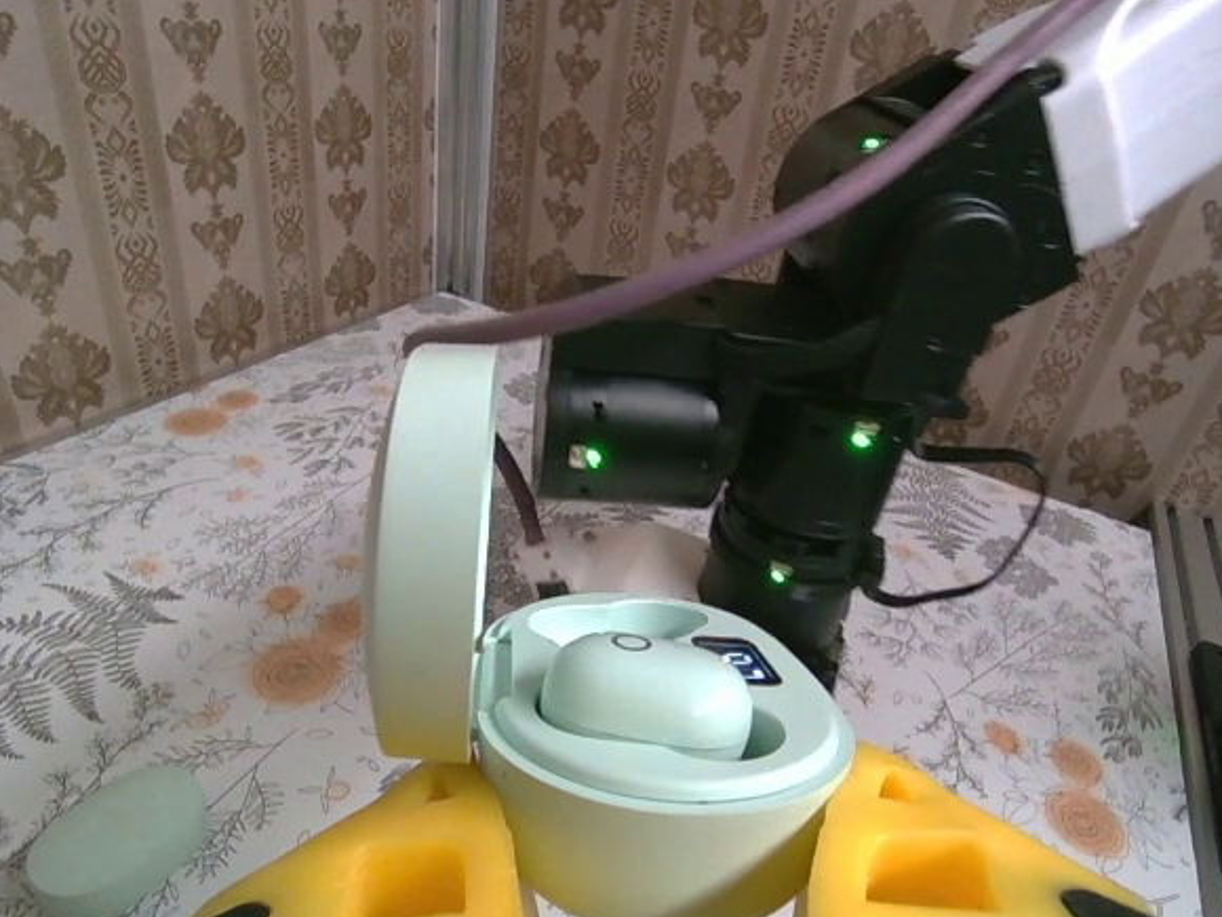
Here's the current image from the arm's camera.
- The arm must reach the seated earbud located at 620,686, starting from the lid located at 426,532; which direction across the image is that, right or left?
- Right.
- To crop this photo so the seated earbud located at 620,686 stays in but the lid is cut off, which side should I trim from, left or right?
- Left.
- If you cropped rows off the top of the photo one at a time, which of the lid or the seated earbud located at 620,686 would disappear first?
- The lid.
